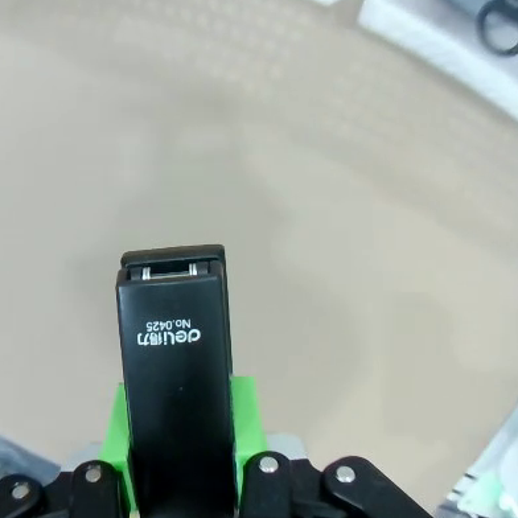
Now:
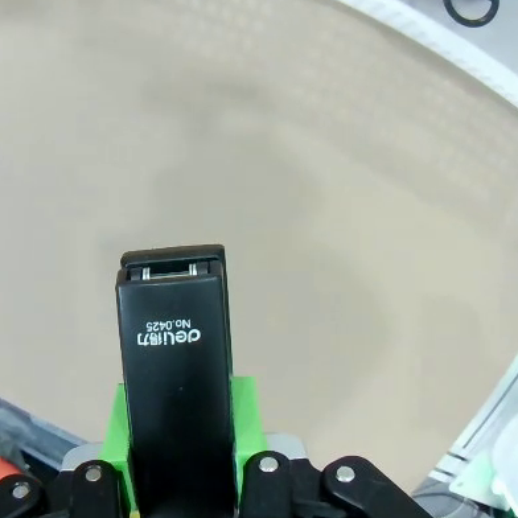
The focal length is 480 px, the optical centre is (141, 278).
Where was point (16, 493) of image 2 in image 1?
on the gripper
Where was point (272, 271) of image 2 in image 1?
[297, 308]
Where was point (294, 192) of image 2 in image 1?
[320, 226]
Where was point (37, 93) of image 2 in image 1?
[46, 121]
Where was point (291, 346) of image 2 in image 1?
[314, 383]
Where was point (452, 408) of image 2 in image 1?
[470, 434]
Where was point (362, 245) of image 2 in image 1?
[387, 278]
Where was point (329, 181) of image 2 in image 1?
[356, 215]
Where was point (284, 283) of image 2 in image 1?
[309, 320]
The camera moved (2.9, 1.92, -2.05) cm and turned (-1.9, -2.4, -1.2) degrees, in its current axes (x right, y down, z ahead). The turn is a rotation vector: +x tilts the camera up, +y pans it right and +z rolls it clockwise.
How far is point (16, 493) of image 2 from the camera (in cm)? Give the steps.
Same point in image 1: it moves with the camera, so can't triangulate
Estimated depth ≈ 10.4 cm
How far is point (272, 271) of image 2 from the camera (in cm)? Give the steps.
Same point in image 1: (297, 308)
Lens distortion: too large to triangulate
Estimated depth ≈ 35.8 cm
